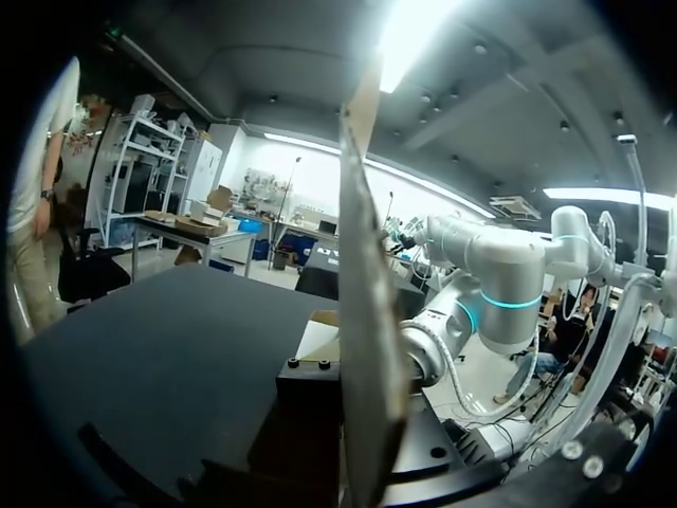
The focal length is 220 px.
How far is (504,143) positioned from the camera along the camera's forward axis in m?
2.665

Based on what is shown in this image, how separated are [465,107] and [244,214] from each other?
4155 mm

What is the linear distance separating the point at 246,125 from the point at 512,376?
19.728ft

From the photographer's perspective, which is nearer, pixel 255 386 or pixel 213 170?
pixel 255 386

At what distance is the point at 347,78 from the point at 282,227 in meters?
2.909

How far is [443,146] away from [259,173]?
391.4 cm

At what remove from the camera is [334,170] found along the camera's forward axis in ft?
15.044

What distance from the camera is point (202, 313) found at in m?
0.401

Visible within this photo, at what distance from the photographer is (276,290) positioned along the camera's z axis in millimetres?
689

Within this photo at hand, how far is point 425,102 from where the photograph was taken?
102.08 inches

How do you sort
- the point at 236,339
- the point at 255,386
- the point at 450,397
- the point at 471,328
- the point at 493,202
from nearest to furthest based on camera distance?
the point at 255,386 → the point at 471,328 → the point at 236,339 → the point at 450,397 → the point at 493,202

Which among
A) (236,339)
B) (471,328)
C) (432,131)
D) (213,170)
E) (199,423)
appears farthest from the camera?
(213,170)

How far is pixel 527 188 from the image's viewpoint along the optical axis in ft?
11.965

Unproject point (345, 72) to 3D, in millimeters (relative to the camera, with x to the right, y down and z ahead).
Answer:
(-45, -2729, 2355)

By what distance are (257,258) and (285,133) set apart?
2555 millimetres

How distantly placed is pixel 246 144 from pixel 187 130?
188.6 centimetres

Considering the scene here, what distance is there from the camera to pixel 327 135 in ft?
13.139

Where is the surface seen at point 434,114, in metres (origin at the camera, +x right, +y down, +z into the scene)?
(1.280, -2.195, 2.625)

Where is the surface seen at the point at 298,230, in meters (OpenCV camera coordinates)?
(-0.952, -0.606, 4.189)

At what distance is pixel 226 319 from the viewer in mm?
423

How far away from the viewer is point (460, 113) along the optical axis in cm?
214.1

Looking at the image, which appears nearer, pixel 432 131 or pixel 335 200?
pixel 432 131

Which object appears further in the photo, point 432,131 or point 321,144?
point 321,144
